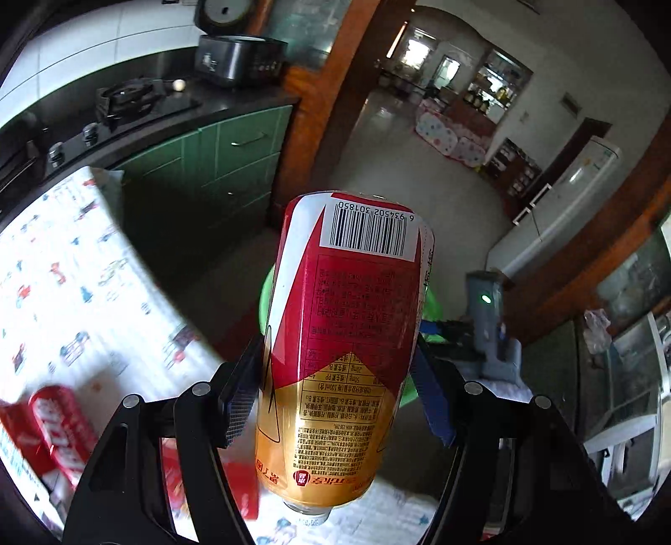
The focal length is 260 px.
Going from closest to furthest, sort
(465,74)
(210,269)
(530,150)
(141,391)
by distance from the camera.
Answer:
(141,391) < (210,269) < (530,150) < (465,74)

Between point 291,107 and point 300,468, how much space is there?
98.7cm

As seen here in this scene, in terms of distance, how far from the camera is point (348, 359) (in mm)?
87

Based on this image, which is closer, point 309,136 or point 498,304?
point 498,304

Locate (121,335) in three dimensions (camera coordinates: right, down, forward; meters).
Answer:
(-0.229, 0.068, 0.196)

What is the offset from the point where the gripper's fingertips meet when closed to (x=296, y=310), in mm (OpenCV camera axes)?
(-14, -21, -42)

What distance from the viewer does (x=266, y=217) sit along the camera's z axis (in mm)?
1225

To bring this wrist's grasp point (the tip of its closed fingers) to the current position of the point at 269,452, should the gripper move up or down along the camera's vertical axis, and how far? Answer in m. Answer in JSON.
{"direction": "down", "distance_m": 0.041}

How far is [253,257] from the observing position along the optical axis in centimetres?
119.3

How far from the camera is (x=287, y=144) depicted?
0.957m

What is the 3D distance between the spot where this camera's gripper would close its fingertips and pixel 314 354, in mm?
45

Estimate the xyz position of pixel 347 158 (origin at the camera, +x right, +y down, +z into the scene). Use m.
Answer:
(0.083, -0.987, 2.121)

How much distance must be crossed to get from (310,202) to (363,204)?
20 mm

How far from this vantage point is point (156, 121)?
0.446 m

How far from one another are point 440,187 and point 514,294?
1745 millimetres

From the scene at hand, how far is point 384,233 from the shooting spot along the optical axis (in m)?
0.092

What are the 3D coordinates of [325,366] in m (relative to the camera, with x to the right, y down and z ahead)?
(-0.004, 0.033, 0.086)

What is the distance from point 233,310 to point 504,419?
1.087 m

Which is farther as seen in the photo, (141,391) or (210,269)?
(210,269)

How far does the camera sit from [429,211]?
206.2cm

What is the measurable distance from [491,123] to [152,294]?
4.707 metres

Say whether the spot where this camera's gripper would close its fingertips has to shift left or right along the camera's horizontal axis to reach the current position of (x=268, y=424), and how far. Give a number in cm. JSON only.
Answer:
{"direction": "left", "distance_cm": 2.8}

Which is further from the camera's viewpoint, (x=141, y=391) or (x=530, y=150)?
(x=530, y=150)

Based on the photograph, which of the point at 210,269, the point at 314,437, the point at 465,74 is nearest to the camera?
the point at 314,437

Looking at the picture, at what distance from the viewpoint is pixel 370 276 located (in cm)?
9.0

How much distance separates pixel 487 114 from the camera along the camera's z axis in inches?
129.31

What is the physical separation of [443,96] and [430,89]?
1.208ft
